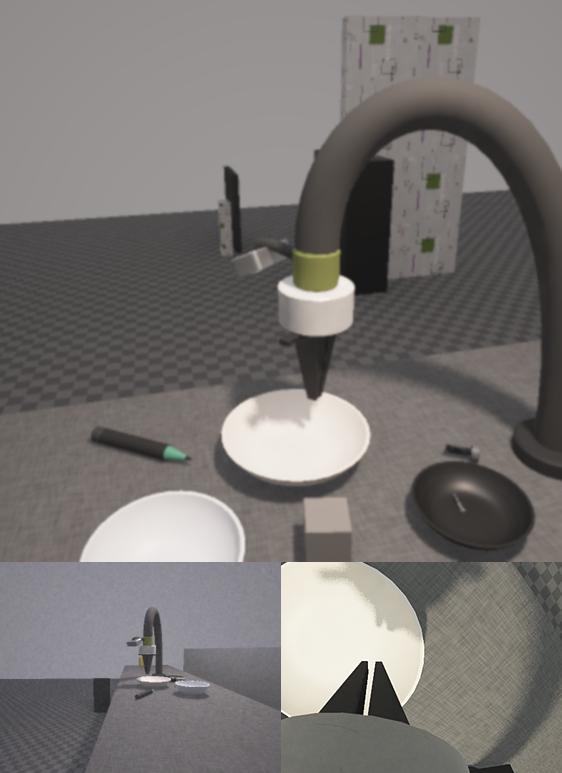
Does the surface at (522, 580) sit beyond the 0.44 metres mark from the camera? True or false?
False.

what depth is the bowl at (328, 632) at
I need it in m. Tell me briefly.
Roughly 0.19 metres.

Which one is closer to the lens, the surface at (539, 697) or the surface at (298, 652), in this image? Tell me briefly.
The surface at (298, 652) is nearer the lens.

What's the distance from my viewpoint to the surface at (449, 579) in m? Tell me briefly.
0.19 metres from the camera.

